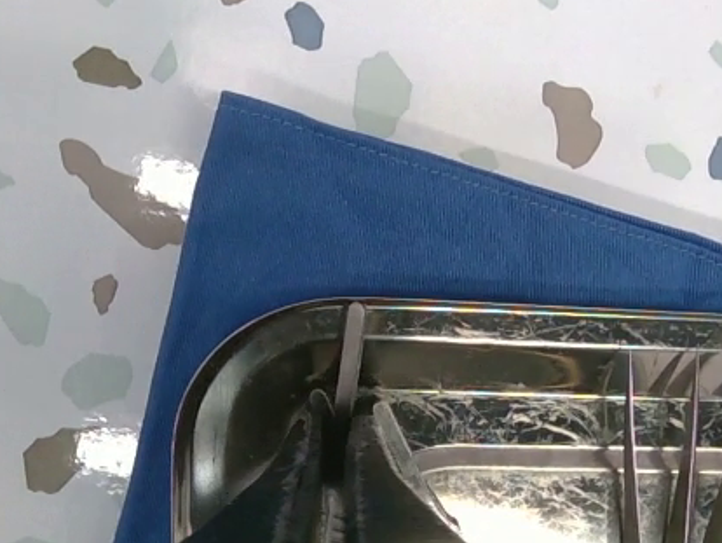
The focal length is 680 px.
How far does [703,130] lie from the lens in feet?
0.51

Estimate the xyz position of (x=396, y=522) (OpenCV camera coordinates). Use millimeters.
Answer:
(5, 32, 86)

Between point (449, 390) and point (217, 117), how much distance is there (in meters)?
0.08

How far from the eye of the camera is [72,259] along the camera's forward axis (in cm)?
14.8

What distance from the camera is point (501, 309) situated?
14.7 cm

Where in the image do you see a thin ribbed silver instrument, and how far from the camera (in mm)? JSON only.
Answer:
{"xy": [349, 344], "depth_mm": 146}

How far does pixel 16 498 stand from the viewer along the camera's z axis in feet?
0.50

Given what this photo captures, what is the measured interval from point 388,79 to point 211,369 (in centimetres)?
7.3

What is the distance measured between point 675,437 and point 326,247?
93 millimetres

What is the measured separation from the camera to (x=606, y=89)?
152 millimetres

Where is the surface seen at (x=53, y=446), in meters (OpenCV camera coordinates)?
(-0.069, 0.039, 0.152)

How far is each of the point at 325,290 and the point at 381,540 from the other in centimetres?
7.3

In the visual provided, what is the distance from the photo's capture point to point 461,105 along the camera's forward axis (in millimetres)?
150

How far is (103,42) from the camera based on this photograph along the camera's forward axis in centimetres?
14.4

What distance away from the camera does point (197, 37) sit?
0.478 ft
